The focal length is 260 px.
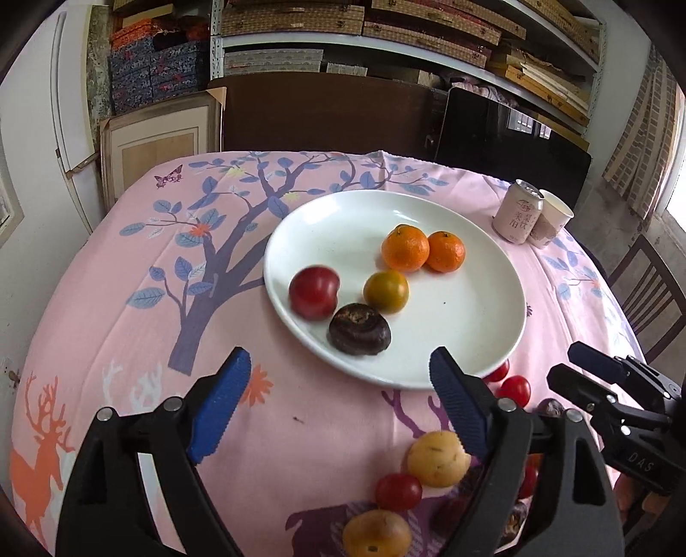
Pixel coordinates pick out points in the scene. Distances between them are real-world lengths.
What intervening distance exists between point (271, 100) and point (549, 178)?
52.09 inches

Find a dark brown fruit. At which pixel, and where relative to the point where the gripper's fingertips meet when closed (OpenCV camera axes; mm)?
[359, 329], offset (14, -1, 53)

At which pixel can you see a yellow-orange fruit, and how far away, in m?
(386,291), 0.206 m

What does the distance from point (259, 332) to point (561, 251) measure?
1.625ft

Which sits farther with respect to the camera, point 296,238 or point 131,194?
point 131,194

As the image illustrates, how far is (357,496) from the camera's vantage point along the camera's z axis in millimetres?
130

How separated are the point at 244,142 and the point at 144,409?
40.39 inches

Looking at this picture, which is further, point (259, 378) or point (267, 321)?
point (267, 321)

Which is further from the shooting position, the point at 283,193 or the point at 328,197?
the point at 283,193

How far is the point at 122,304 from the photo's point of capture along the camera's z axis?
7.77 inches

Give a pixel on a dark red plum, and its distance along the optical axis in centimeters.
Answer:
(314, 292), 18.8 centimeters

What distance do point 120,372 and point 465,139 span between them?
3.850 feet

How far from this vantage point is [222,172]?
1.241 ft

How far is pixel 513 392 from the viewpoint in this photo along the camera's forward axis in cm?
16.7

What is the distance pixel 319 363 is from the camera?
0.195 m

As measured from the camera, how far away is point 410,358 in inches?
7.67

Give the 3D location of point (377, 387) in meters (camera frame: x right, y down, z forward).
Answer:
(0.029, 0.079, 0.185)

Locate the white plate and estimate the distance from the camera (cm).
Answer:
(462, 308), 23.6 cm

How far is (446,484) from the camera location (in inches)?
4.76

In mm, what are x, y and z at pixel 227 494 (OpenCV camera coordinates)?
(-73, 139, 119)

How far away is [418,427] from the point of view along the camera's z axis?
0.544 feet
